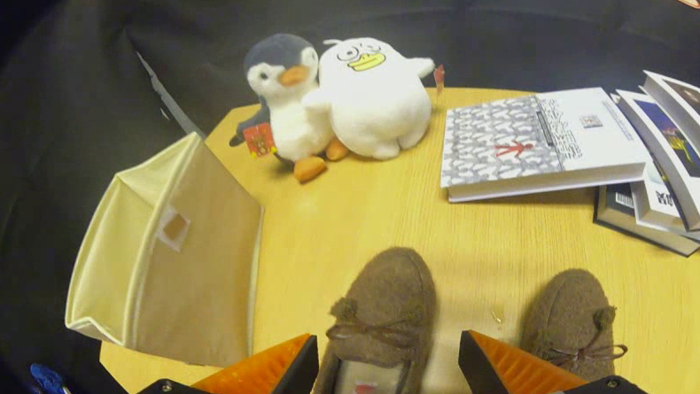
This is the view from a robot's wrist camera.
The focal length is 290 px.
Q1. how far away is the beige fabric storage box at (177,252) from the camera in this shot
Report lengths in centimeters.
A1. It's 23.3 cm away.

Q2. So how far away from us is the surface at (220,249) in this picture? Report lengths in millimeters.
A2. It's 298 mm away.

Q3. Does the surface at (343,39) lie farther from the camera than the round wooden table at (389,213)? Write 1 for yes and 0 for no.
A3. 1

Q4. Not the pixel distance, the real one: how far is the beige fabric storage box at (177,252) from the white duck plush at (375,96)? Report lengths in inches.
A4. Roughly 11.6 in in a straight line.

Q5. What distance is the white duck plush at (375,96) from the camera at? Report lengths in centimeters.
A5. Roughly 34.0 cm.

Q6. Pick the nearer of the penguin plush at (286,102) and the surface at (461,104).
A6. That would be the penguin plush at (286,102).

